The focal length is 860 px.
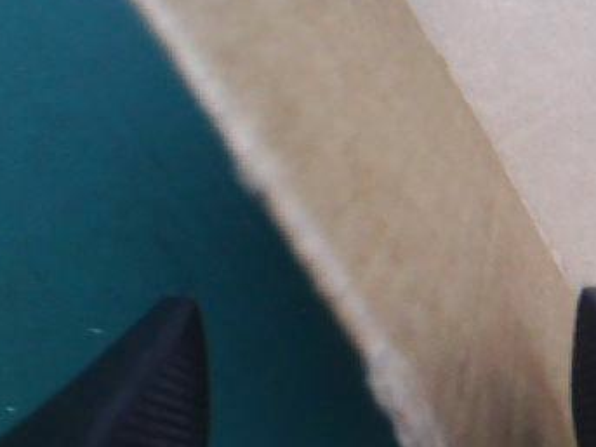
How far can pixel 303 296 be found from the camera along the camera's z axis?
20.4 cm

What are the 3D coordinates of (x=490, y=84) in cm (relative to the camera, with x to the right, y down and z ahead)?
(4.2, -3.0, 18.4)

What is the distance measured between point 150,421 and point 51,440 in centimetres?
1.5

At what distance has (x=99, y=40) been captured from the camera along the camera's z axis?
0.20m

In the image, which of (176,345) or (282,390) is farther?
(282,390)

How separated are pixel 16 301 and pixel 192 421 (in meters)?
0.11

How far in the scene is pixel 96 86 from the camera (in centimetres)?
19.8

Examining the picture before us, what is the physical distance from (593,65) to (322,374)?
95 mm

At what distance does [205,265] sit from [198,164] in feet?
0.08

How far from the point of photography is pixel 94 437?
0.09 metres

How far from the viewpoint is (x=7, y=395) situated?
22.2 centimetres

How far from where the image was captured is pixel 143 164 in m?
0.20

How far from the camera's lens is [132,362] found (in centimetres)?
10.0

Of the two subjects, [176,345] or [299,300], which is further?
[299,300]

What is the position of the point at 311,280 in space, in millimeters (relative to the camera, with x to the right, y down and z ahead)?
(3, 13, 203)

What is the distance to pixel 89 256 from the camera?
0.687ft

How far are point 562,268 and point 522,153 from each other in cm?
2.8

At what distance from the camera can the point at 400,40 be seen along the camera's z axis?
0.16 meters

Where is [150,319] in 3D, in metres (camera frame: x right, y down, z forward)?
(-0.018, 0.012, 0.112)

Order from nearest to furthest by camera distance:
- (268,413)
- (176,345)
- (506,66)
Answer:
(176,345) < (506,66) < (268,413)

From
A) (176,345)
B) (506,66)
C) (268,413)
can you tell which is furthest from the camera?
(268,413)
